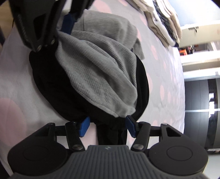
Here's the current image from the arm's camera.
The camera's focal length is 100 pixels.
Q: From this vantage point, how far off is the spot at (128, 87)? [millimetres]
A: 174 millimetres
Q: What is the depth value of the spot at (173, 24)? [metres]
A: 0.402 metres
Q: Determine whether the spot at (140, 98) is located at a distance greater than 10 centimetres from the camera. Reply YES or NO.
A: YES
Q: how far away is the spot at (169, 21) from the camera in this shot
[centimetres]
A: 38.9 centimetres
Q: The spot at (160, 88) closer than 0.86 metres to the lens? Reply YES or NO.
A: YES
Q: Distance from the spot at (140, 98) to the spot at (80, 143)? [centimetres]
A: 18.8 centimetres
